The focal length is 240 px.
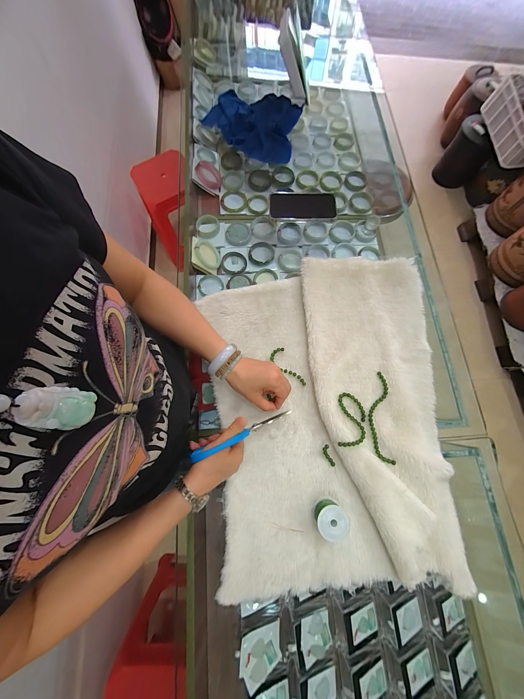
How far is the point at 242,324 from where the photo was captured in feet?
1.662

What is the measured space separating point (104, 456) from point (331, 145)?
3.405 ft

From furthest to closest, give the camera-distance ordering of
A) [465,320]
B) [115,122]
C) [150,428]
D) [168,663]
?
[465,320] → [115,122] → [168,663] → [150,428]

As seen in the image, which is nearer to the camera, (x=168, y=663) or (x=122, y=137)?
(x=168, y=663)

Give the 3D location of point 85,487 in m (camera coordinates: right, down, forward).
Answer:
(-0.138, 0.107, 0.186)

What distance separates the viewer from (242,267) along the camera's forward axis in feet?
2.120

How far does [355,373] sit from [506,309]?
4.969 feet

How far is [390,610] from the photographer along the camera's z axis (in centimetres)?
44.5

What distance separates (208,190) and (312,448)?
734 millimetres

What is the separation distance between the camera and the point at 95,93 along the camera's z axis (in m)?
1.213

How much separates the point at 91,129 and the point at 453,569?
1.930m

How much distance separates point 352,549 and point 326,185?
0.905 meters

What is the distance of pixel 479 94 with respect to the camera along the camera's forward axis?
5.228 feet

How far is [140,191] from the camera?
1141 millimetres

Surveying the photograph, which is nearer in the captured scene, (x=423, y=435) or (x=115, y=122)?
(x=423, y=435)

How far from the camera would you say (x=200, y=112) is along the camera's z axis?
723 millimetres

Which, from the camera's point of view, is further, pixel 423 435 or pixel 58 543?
pixel 423 435

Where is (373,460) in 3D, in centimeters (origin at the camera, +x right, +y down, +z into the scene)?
(19.2, 19.2, 40.9)

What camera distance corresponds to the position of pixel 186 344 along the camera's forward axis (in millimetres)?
395

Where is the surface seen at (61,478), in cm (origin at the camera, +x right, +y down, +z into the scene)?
(-14.6, 9.4, 17.3)

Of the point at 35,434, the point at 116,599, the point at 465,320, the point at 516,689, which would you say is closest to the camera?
the point at 35,434

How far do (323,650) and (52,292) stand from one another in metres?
0.692

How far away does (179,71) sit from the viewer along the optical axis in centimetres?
163.2
